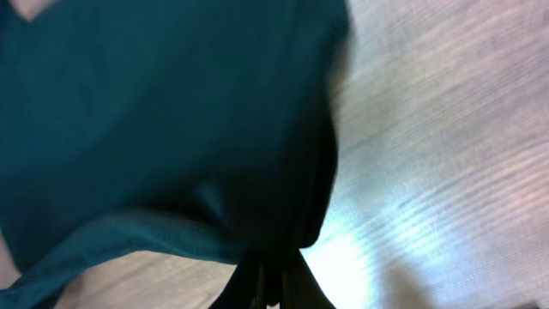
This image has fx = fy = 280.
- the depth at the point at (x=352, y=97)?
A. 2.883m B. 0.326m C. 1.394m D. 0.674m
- B
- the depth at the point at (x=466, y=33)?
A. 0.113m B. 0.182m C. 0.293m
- C
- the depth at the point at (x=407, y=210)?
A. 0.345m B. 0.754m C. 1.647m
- A
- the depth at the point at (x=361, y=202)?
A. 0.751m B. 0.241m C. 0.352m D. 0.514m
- C
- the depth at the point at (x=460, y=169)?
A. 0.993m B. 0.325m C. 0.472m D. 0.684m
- B
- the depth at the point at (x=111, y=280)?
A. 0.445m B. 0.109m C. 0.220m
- A
